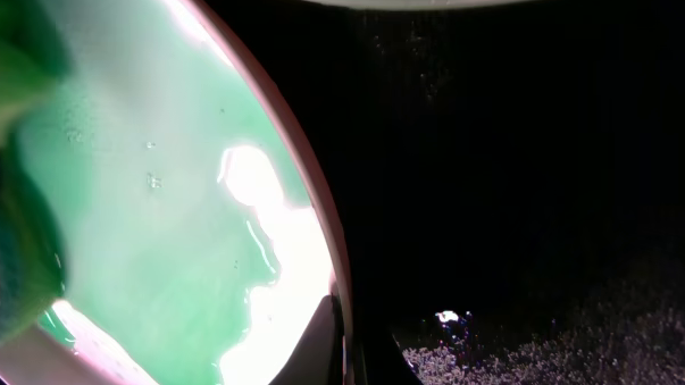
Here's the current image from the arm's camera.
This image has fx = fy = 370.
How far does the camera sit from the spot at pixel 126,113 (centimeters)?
10.7

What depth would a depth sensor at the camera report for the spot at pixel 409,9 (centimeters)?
7.1

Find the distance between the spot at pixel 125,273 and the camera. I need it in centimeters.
13.5

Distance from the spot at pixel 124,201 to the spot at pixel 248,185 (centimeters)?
5.1

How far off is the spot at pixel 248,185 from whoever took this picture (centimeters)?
10.1

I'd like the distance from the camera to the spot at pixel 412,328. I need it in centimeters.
9.9

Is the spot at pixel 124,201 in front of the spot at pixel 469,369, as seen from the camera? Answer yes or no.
No.

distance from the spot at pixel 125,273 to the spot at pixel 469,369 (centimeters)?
12.1

